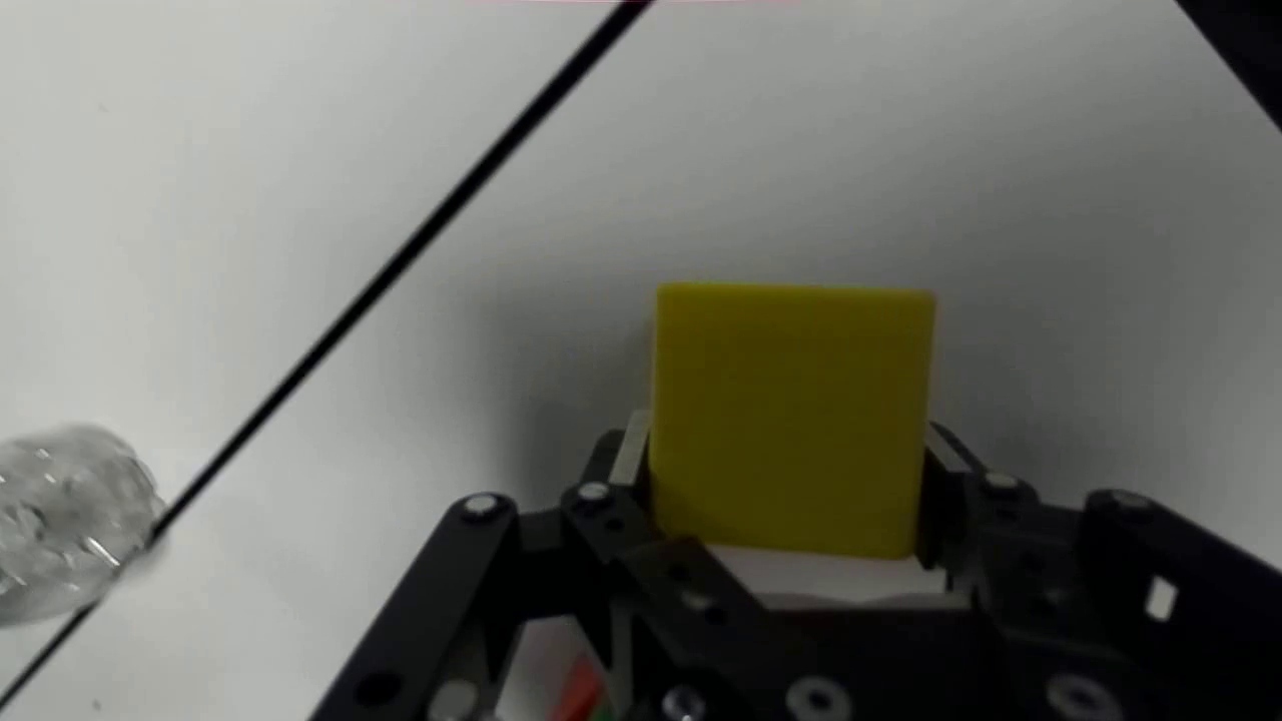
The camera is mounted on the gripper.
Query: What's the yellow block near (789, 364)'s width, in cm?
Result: 5.3
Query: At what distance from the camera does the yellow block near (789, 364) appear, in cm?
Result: 13.5
